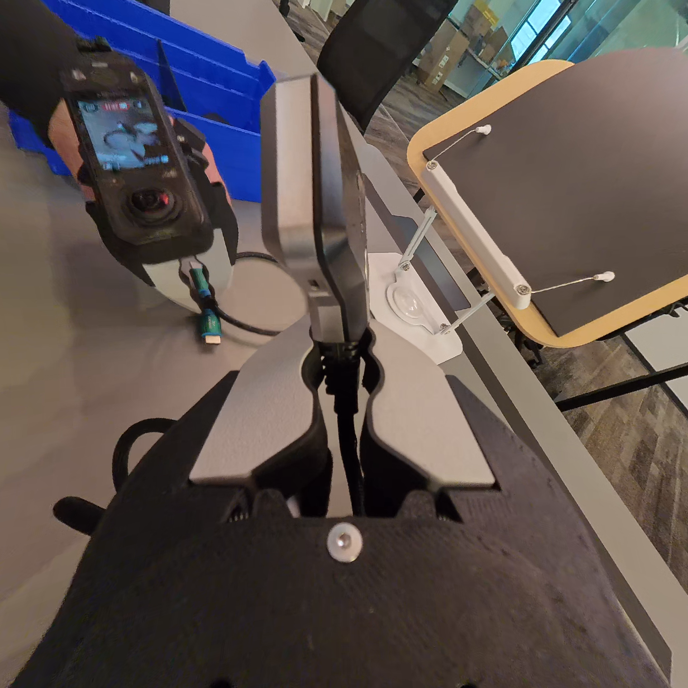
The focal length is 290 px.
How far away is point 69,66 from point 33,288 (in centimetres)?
18.3

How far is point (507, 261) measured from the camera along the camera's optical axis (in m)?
0.313

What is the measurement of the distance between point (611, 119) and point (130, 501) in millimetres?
547

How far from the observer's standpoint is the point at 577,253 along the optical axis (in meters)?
0.316

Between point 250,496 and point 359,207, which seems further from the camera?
point 359,207

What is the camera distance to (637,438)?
2.367 m

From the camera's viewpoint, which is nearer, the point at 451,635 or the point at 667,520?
the point at 451,635

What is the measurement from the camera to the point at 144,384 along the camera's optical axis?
0.819ft

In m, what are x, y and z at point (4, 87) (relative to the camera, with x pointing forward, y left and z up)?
(0.179, 0.210, 0.159)

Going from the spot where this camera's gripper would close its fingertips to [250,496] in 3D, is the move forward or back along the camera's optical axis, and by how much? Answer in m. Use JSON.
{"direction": "back", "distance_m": 0.081}

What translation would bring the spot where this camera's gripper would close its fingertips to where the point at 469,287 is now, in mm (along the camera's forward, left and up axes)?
(509, -284, 118)

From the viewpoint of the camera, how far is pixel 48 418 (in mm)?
210

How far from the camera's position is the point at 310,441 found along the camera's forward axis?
0.071 meters

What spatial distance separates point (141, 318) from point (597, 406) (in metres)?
3.037

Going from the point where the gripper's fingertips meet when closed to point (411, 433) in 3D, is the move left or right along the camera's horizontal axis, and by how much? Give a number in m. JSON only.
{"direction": "right", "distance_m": 0.017}

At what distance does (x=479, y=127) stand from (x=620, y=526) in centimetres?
65.8

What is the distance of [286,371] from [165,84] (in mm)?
511

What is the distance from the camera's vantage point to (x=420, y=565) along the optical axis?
47 millimetres

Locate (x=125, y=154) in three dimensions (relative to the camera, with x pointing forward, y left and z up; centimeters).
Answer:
(14.2, 10.7, 9.3)

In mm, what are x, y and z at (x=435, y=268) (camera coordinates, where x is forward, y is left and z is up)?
(614, -195, 160)

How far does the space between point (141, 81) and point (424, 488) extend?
0.756 ft

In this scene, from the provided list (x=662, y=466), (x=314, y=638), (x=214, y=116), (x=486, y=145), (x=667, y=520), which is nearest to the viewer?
(x=314, y=638)

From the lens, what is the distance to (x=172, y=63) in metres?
0.404

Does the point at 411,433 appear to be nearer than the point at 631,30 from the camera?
Yes

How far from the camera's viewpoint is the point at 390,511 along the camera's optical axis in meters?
0.279

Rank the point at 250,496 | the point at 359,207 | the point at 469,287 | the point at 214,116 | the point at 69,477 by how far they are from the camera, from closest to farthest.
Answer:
the point at 250,496, the point at 359,207, the point at 69,477, the point at 214,116, the point at 469,287

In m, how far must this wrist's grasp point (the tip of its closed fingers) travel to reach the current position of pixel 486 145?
0.372
